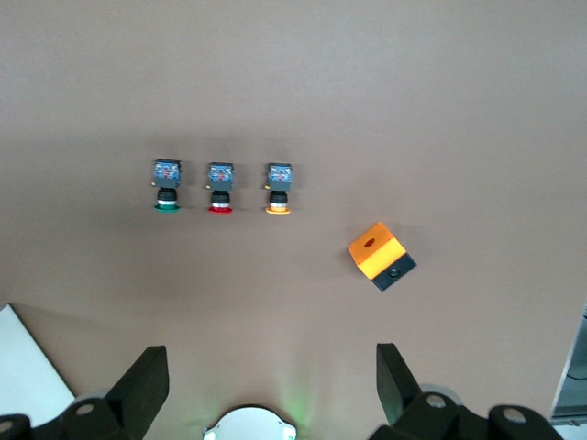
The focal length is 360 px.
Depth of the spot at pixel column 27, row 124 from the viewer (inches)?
Around 20.1 inches.

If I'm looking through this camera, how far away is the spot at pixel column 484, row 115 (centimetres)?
Around 55.6 centimetres.

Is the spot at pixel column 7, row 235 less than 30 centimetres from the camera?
Nope.

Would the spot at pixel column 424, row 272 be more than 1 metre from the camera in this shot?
Nope.

